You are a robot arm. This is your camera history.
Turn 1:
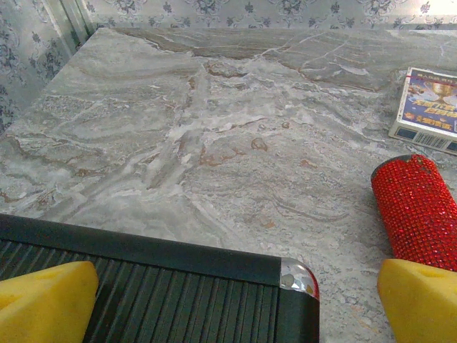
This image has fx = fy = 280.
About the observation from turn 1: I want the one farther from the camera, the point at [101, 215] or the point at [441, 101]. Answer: The point at [441, 101].
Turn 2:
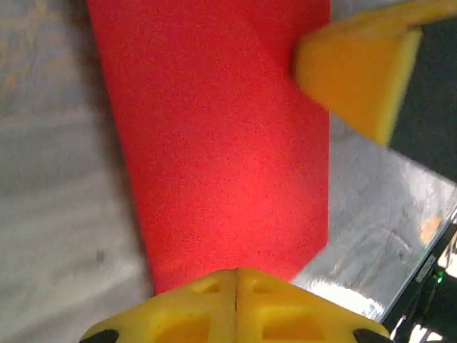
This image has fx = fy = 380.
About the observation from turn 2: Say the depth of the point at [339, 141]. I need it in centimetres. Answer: 17.3 centimetres.
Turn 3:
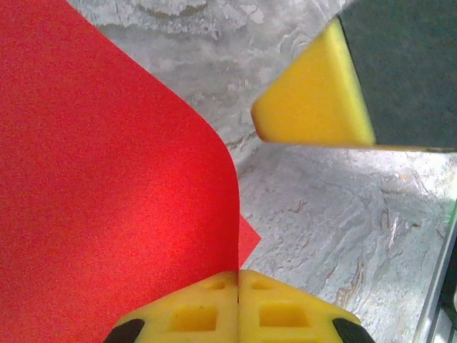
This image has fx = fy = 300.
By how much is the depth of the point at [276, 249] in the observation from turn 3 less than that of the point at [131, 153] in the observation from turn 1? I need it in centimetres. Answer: 6.9 centimetres.
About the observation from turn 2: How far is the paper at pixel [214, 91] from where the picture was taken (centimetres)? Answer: 10.5 centimetres.
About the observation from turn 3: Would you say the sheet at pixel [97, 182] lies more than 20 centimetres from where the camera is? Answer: No.
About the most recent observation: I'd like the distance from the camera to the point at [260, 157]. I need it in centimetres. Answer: 16.9 centimetres.
